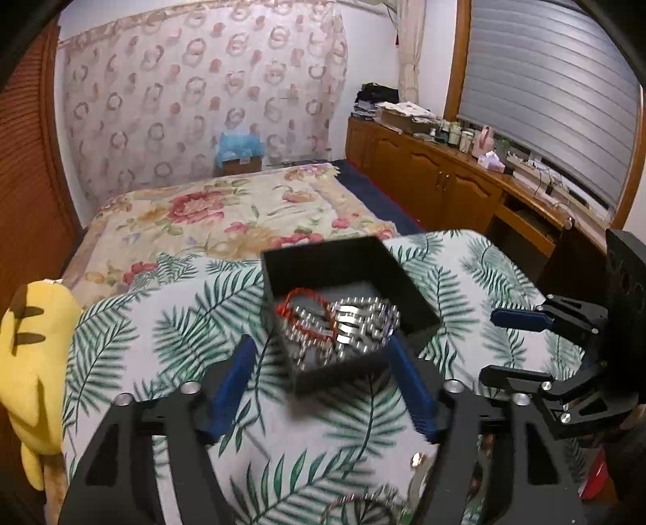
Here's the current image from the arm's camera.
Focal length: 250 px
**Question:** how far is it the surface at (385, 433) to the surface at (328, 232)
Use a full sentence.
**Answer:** The segment joining the surface at (385, 433) and the surface at (328, 232) has a length of 746 mm.

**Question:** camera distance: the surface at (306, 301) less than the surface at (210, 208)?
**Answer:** yes

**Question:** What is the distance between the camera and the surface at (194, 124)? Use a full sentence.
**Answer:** The camera is separated from the surface at (194, 124) by 1415 mm.

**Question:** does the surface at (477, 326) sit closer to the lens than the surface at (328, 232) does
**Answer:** yes

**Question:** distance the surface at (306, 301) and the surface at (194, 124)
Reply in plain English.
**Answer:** Straight-line distance, the surface at (306, 301) to the surface at (194, 124): 1872 mm.

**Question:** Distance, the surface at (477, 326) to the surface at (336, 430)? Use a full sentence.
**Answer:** As the crow flies, the surface at (477, 326) to the surface at (336, 430) is 208 mm.

